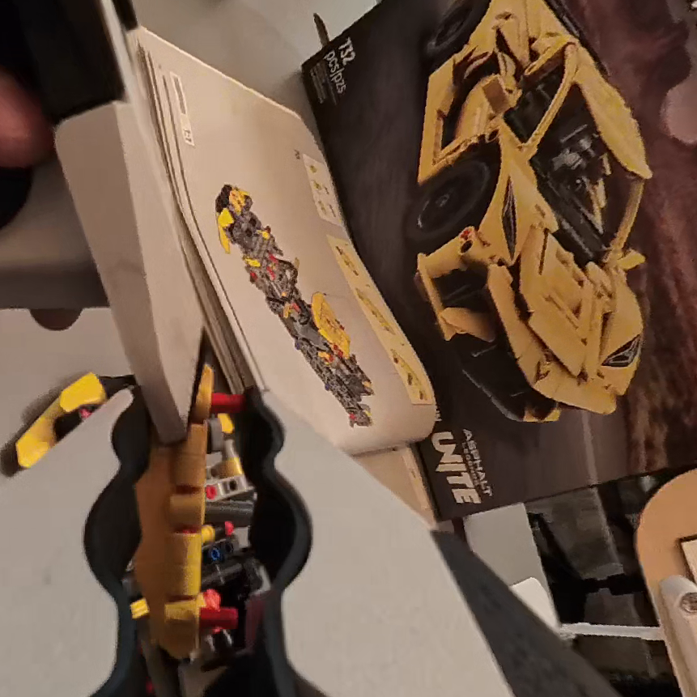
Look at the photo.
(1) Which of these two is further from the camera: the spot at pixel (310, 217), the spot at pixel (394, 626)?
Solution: The spot at pixel (310, 217) is the farther one.
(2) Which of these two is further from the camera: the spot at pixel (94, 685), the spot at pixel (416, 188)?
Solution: The spot at pixel (416, 188) is the farther one.
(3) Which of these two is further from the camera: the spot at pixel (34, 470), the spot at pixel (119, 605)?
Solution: The spot at pixel (34, 470) is the farther one.
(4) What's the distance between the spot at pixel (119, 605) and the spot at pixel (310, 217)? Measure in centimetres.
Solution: That's roughly 43.9 cm.
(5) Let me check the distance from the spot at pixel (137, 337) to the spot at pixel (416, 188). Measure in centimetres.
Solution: Straight line: 42.3 cm.
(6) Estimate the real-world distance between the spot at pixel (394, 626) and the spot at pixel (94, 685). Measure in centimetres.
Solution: Just about 3.6 cm.
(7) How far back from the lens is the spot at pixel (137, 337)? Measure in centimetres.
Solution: I'd say 12.6 cm.
